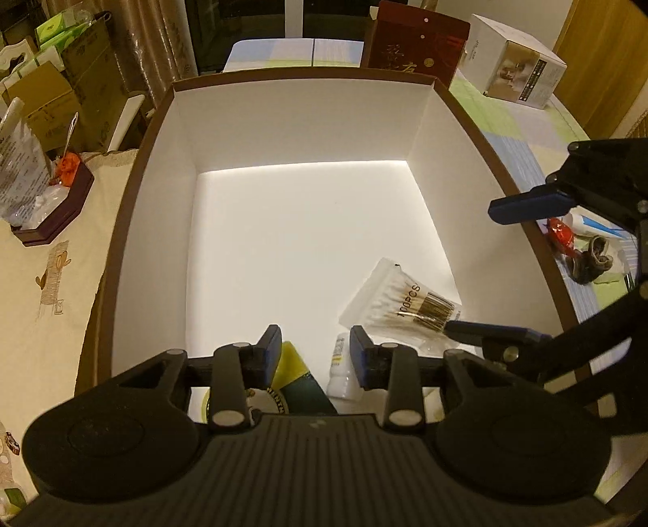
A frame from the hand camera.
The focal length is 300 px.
i need the depth for the spot at pixel 367,118
Round it.

27 cm.

i need the depth for the spot at pixel 199,451
Round it.

5 cm.

i need the depth for the spot at pixel 241,4
Round it.

162 cm.

